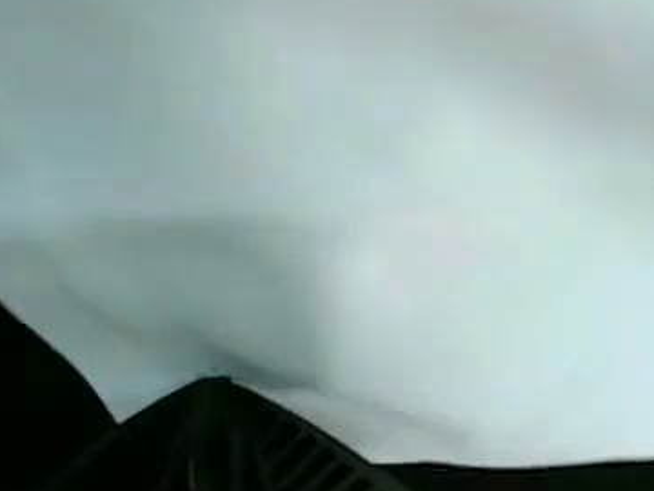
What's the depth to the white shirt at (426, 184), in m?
0.145
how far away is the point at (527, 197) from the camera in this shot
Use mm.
149
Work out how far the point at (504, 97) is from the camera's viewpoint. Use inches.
5.5
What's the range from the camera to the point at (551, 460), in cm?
16.6
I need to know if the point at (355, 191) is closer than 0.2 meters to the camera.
Yes
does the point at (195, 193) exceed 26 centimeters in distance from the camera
No
